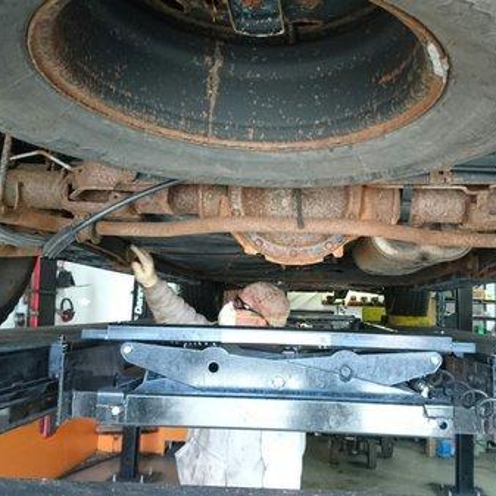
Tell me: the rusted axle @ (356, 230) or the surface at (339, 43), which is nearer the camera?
the surface at (339, 43)

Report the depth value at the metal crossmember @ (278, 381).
1.93 m

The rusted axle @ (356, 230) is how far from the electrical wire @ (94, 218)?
0.69 m

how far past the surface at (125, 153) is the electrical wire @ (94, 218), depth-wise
0.35 m

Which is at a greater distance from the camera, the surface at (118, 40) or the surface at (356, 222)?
the surface at (356, 222)

